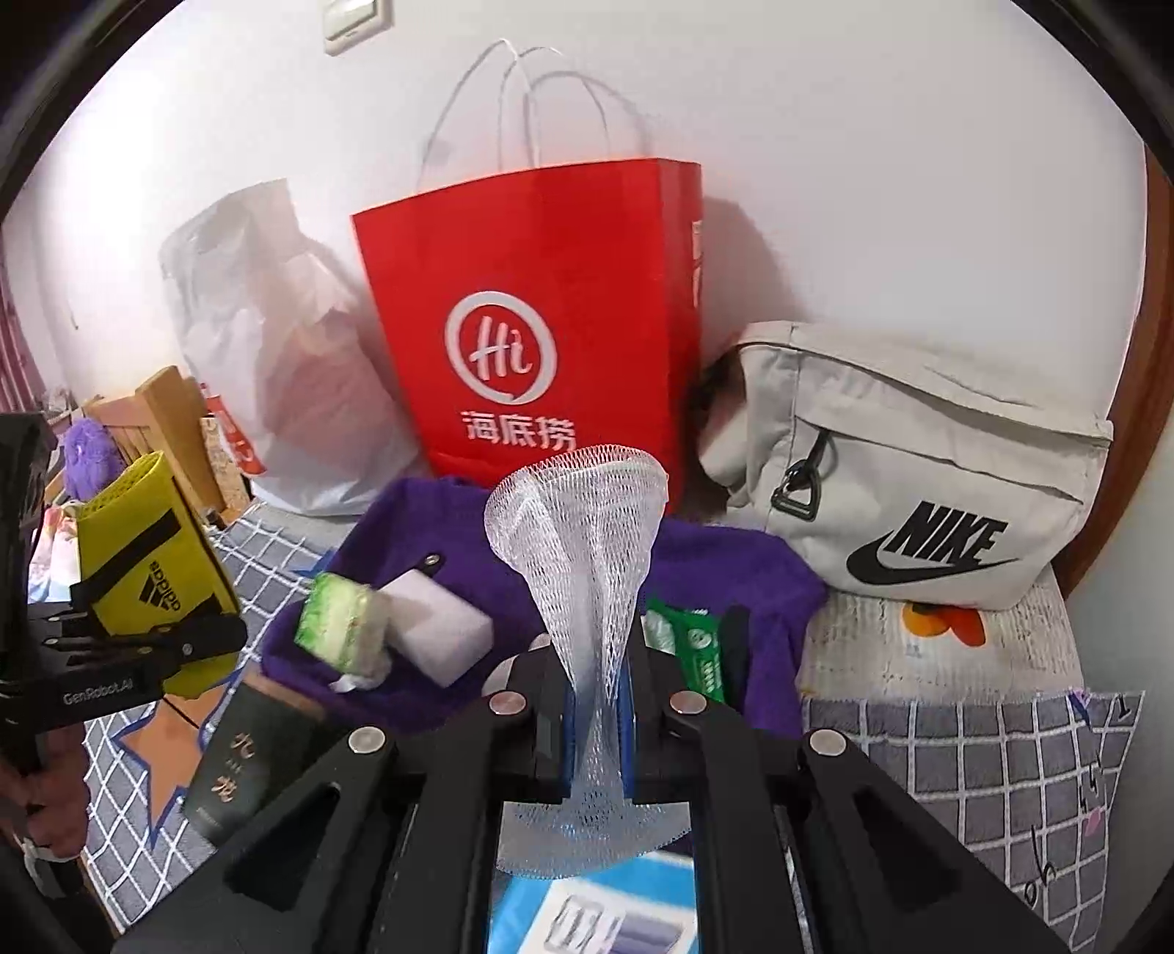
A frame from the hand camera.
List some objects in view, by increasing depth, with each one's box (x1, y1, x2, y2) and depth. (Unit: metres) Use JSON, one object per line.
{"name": "beige nike bag", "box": [701, 321, 1112, 610], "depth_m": 0.238}
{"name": "white soap bar", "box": [380, 569, 493, 688], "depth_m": 0.261}
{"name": "white plastic bag", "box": [160, 181, 418, 516], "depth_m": 0.264}
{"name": "red paper bag", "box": [354, 159, 701, 498], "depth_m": 0.265}
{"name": "green snack packet", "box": [645, 597, 725, 703], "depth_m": 0.270}
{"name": "purple cloth bag", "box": [261, 478, 826, 738], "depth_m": 0.309}

